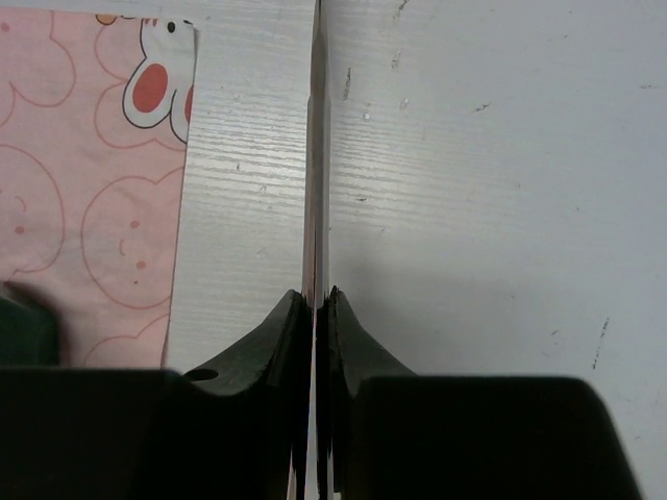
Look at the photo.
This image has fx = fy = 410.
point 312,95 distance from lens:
19.2 centimetres
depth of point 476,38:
18.8 centimetres
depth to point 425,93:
19.0 centimetres
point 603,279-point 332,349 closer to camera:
point 332,349
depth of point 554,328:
19.5 centimetres
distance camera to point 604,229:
19.2 centimetres
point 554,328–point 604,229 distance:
5.3 centimetres
